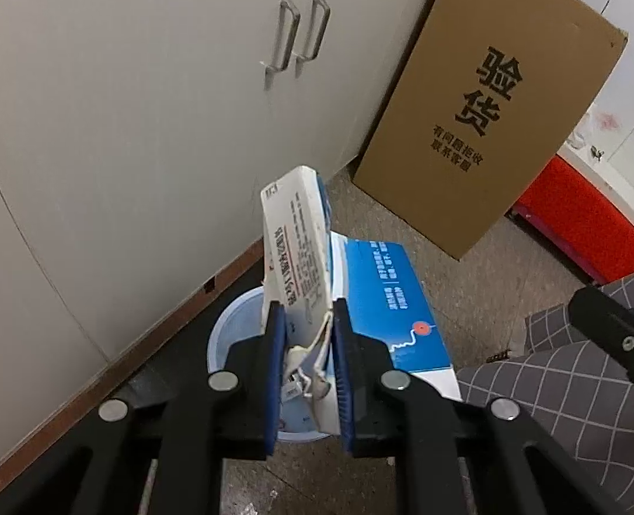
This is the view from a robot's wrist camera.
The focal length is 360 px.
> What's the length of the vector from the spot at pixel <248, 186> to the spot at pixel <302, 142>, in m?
0.148 meters
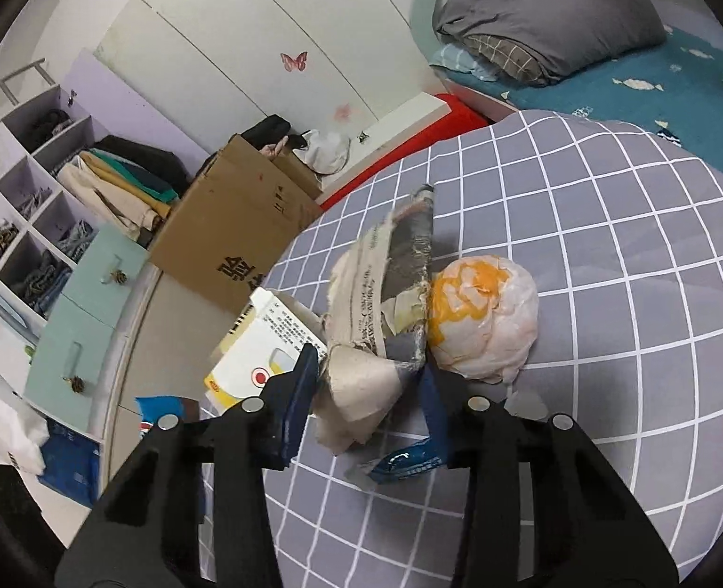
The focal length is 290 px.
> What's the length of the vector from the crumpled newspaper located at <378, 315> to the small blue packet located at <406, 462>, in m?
0.074 meters
